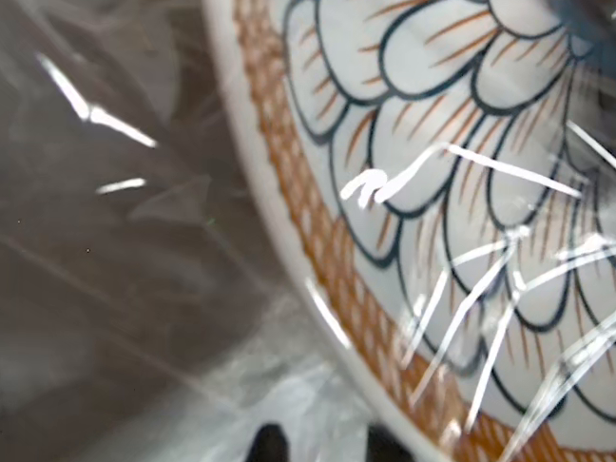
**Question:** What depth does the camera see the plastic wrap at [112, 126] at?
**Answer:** Roughly 99mm

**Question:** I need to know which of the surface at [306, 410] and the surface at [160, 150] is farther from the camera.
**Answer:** The surface at [306, 410]

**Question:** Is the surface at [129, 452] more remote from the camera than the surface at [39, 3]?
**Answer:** Yes

